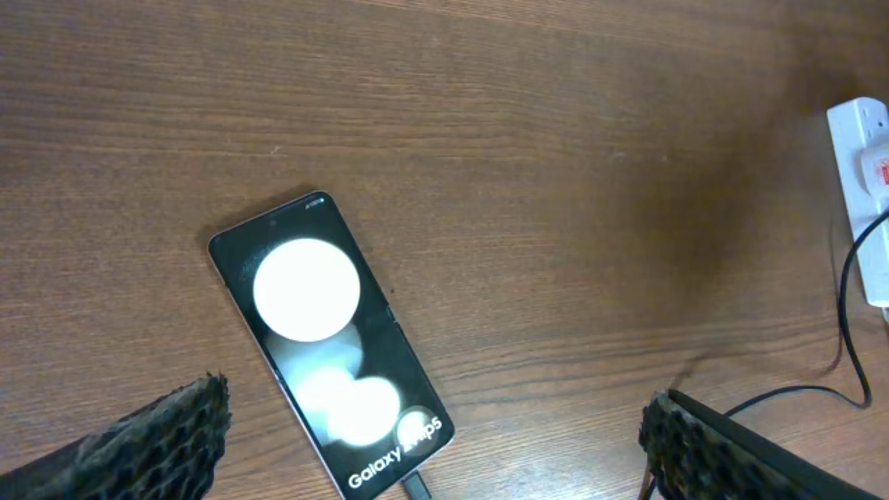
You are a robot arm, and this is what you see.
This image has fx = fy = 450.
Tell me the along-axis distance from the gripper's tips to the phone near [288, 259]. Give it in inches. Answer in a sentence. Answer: The gripper's remaining advance to be level with the phone is 5.8 inches.
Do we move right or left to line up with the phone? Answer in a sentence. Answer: Relative to my fingers, the phone is on my left.
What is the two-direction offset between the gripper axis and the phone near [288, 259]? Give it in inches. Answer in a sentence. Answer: To center the phone near [288, 259] on the tool axis, the gripper moves 3.4 inches to the left and 1.6 inches down.
